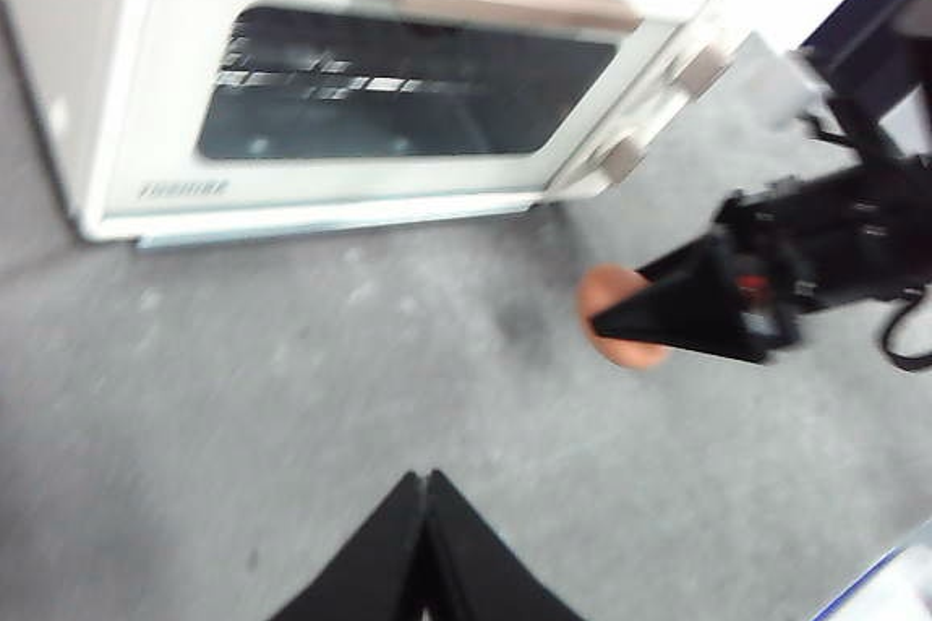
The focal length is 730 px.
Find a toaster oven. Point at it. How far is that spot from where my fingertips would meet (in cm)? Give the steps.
Where the fingertips would meet: at (431, 490), depth ≈ 12.3 cm
Toaster oven: at (235, 81), depth ≈ 30.0 cm
Ahead = object depth − fingertip depth = 30.0 − 12.3 = 17.7 cm
Right of the fingertips ≈ -7.8 cm
Down from the fingertips ≈ -12.4 cm
Distance = √(ahead² + right² + down²) = √(17.7² + (-7.8)² + (-12.4)²) = 23.0 cm
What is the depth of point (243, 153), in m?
0.34
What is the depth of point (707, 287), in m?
0.38
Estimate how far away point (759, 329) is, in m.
0.36
